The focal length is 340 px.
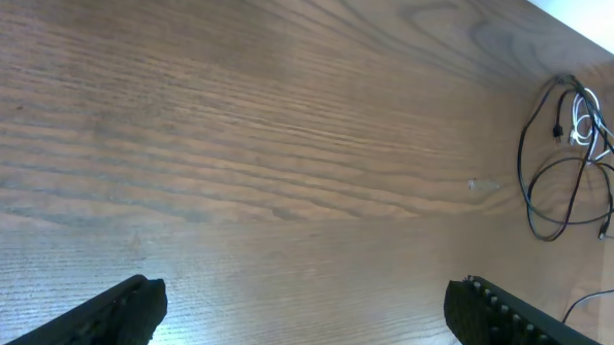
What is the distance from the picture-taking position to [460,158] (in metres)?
0.47

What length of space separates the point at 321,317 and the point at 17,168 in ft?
0.97

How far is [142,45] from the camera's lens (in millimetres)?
261

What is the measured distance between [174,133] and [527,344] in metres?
0.27

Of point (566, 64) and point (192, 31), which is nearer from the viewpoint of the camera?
point (192, 31)

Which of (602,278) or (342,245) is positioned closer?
(342,245)

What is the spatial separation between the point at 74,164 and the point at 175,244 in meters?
0.10

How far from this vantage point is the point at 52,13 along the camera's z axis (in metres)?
0.23

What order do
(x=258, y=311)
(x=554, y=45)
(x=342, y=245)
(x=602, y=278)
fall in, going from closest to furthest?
(x=258, y=311)
(x=342, y=245)
(x=554, y=45)
(x=602, y=278)

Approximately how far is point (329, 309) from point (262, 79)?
0.25 meters

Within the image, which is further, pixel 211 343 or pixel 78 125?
pixel 211 343

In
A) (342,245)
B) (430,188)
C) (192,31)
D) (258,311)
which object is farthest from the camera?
(430,188)

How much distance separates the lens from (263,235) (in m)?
0.32

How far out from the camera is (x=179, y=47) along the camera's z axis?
274 millimetres

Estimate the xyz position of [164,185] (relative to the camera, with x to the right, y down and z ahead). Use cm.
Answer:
(-11.6, 1.1, 27.2)

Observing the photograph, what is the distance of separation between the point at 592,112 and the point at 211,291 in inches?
31.88

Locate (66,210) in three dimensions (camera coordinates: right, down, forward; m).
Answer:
(-0.173, 0.027, 0.239)

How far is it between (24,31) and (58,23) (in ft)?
0.07

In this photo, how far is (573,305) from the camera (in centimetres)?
68.5

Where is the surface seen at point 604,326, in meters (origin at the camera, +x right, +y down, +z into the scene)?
(0.682, 0.356, 0.755)

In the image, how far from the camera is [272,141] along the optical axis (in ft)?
1.05

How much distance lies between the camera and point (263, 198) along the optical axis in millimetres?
317

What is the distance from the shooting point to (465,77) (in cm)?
46.9
